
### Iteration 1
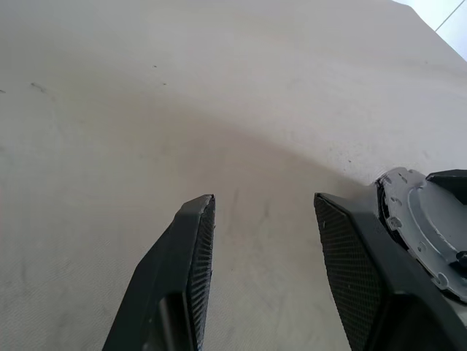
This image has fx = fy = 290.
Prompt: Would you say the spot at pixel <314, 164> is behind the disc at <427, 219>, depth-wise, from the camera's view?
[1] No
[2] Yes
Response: 2


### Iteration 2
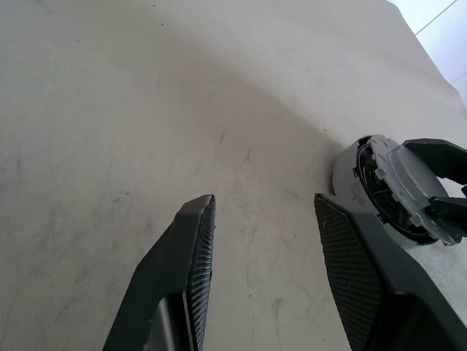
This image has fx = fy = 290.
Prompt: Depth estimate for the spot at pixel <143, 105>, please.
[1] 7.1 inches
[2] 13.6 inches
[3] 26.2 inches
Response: 1

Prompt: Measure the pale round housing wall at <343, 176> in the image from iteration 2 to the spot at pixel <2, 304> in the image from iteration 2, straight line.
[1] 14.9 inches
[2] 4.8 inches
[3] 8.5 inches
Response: 3

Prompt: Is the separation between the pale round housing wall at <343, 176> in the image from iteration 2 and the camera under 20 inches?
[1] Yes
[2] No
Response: 1

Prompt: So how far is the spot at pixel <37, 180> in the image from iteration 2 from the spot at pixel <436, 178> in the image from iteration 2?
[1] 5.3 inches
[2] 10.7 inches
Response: 2

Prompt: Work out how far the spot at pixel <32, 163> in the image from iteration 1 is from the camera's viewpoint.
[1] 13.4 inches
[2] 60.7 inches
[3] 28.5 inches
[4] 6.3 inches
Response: 4

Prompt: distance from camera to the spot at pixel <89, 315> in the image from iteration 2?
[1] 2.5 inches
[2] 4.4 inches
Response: 2

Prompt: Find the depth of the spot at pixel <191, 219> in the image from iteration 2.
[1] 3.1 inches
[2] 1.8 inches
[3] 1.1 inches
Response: 1

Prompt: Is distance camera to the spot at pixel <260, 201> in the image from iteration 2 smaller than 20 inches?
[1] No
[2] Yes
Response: 2

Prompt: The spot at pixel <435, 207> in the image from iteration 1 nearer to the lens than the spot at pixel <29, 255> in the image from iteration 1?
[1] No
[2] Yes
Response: 1

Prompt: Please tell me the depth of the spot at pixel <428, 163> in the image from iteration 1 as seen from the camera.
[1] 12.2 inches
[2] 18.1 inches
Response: 1

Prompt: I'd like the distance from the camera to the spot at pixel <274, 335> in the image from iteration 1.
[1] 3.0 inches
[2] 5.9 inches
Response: 2

